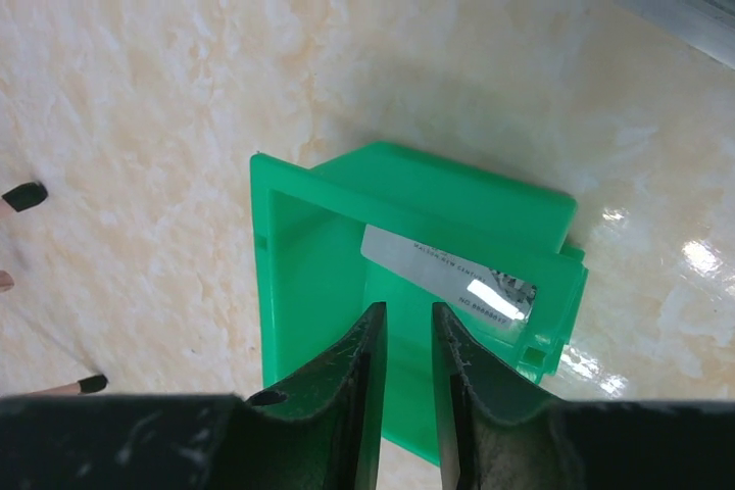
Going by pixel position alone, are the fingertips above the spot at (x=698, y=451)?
yes
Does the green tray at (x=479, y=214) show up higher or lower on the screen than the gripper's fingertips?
higher
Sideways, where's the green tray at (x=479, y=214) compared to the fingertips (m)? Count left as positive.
-0.025
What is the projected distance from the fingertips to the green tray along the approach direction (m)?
0.034
